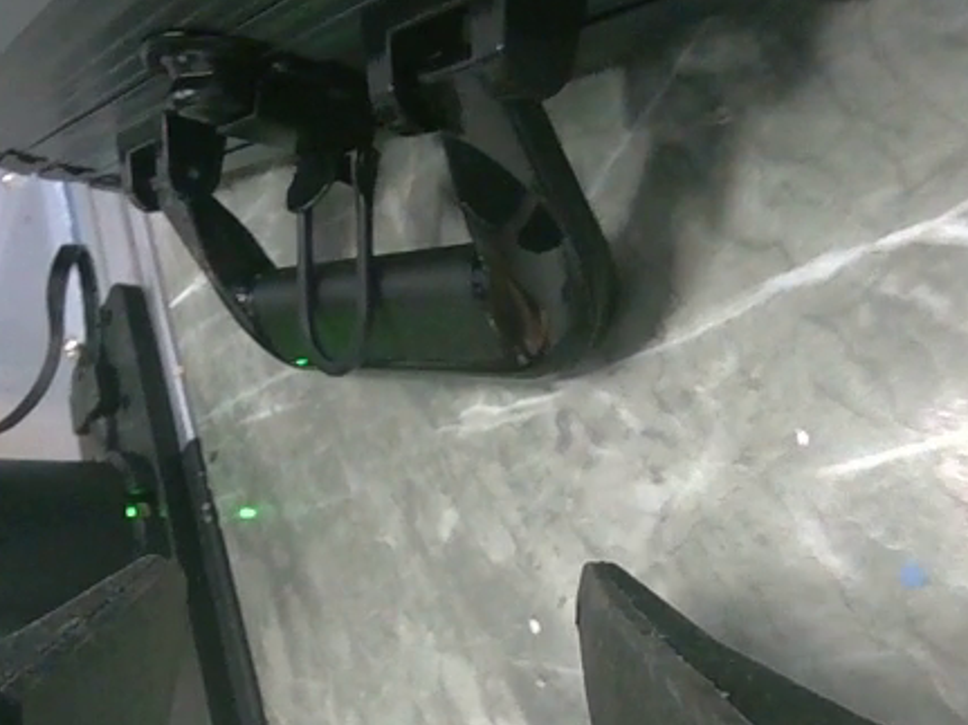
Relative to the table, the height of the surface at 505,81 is 1.7 in.
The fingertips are 2.0 in off the table.
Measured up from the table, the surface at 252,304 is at 1.0 in.
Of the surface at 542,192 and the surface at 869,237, the surface at 869,237 is lower.
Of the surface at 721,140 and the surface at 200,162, the surface at 721,140 is lower.
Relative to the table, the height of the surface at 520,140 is 1.4 in.
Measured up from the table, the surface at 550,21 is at 1.5 in.
